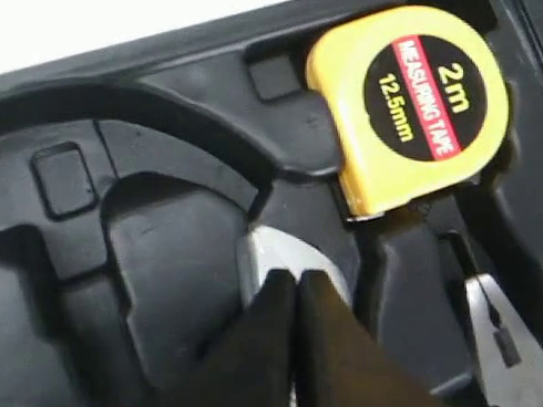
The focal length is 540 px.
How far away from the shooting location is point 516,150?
0.554ft

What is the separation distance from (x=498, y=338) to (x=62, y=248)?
4.94 inches

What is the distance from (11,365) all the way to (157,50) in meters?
0.085

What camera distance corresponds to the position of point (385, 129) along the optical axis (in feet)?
0.507

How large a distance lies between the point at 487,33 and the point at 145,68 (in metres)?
0.108

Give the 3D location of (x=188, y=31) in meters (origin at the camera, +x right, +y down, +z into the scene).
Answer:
(-0.023, -0.047, 0.148)

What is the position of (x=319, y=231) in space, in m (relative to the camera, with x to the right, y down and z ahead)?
(0.014, 0.008, 0.154)

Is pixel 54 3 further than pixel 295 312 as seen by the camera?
Yes

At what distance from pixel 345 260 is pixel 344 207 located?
0.050 feet

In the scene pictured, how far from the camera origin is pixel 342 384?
74 millimetres

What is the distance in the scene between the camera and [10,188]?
0.462ft

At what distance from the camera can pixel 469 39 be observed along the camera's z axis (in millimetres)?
163

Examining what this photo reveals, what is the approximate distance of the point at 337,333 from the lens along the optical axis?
0.089 meters

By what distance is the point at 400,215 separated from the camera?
0.522 ft

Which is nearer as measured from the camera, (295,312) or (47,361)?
(295,312)

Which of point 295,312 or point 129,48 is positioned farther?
point 129,48

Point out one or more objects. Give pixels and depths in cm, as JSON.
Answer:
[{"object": "tape measure", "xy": [407, 107], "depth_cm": 15.6}]

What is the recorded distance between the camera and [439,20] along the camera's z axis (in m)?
0.161
